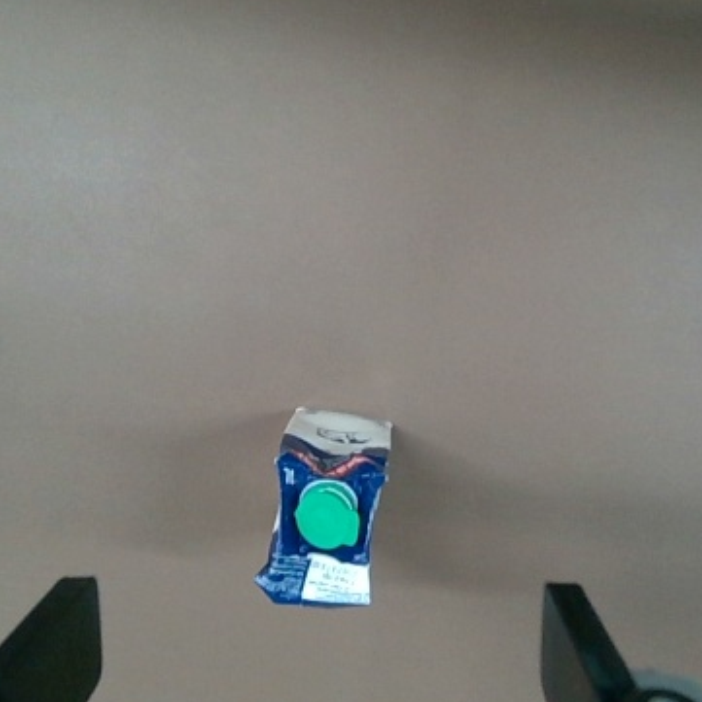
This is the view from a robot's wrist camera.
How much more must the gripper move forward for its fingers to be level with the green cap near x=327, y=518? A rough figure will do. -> about 23 cm
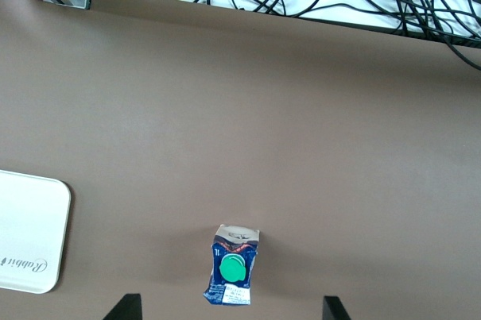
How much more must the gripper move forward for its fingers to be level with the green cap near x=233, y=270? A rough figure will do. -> about 23 cm
